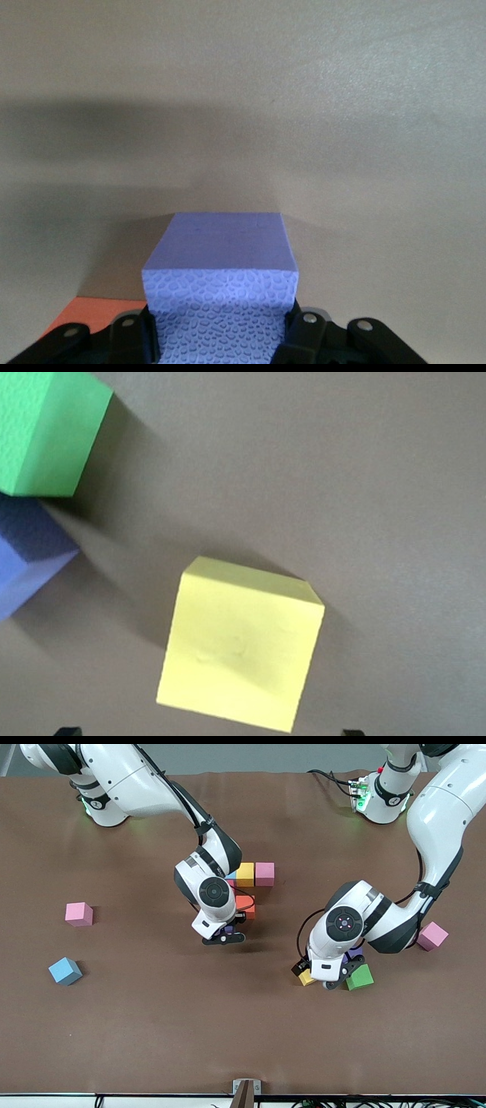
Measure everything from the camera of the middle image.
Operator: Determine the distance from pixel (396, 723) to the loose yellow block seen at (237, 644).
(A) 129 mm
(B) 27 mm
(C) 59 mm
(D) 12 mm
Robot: (A) 129 mm
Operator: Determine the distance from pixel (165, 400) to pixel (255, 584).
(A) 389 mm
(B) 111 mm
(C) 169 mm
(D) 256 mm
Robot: (B) 111 mm
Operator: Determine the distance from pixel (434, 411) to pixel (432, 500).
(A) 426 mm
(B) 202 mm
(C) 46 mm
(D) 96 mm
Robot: (C) 46 mm
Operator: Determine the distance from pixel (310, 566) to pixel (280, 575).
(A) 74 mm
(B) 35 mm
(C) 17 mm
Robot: (C) 17 mm
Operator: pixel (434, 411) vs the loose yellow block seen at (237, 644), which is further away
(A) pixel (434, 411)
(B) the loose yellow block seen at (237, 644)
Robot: (A) pixel (434, 411)
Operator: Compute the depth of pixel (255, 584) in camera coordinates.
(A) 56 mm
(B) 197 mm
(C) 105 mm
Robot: (B) 197 mm
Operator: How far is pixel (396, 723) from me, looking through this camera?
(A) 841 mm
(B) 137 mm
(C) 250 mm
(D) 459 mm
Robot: (C) 250 mm
